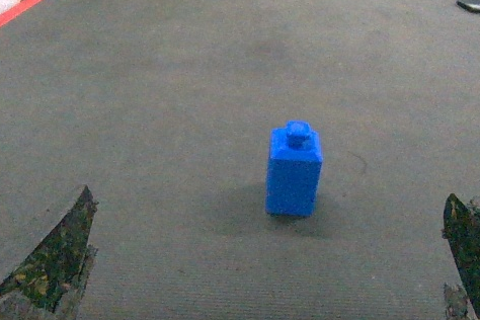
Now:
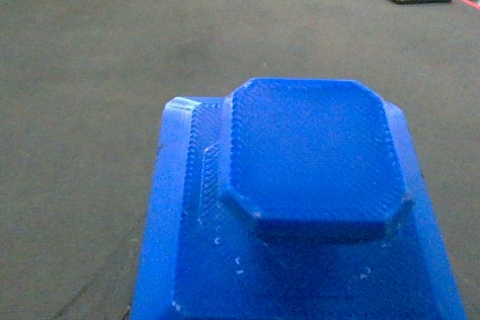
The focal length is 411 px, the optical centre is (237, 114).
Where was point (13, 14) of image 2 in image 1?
[102, 7]
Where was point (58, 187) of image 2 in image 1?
[158, 161]
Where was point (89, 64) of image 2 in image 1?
[175, 55]
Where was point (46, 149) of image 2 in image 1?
[144, 127]
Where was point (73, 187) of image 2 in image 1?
[172, 162]
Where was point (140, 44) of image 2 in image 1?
[219, 39]
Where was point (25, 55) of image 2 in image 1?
[117, 44]
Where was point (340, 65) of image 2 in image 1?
[415, 69]
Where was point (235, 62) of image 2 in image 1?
[311, 60]
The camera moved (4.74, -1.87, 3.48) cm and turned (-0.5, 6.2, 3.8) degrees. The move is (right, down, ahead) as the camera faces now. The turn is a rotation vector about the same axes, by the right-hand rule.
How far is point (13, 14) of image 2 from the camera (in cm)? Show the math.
Match in image 1: (102, 7)
Lens distortion: small
Corrected for the turn = (102, 7) rotated by (0.5, -6.2, -3.8) degrees = (43, 9)
Parallax in x = 43 - 13 = 30 px
Pixels from centre = 43 - 237 = -194 px
Depth = (focal length * move right - pixels from centre * move ahead) / parallax = (411 * 4.74 - (-194) * 3.48) / 30 = (1948.14 - (-675.12)) / 30 = 2623.26 / 30 = 87.4 cm
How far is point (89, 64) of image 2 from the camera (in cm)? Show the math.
Match in image 1: (175, 55)
Lens distortion: small
Corrected for the turn = (175, 55) rotated by (0.5, -6.2, -3.8) degrees = (124, 56)
Parallax in x = 124 - 89 = 35 px
Pixels from centre = 124 - 237 = -113 px
Depth = (focal length * move right - pixels from centre * move ahead) / parallax = (411 * 4.74 - (-113) * 3.48) / 35 = (1948.14 - (-393.24)) / 35 = 2341.38 / 35 = 66.9 cm
